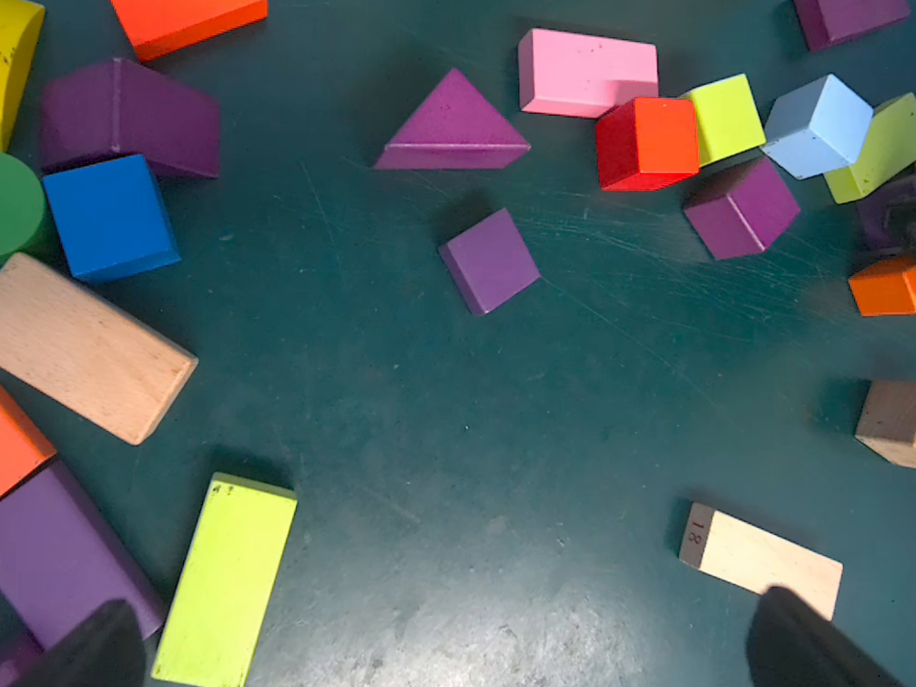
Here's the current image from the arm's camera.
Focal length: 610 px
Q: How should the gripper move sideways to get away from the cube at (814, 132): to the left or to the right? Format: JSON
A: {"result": "left"}
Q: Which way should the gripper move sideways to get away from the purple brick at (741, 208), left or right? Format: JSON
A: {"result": "left"}
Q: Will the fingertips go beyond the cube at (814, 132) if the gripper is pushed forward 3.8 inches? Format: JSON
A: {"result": false}
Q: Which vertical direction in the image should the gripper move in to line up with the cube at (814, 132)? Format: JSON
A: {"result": "up"}
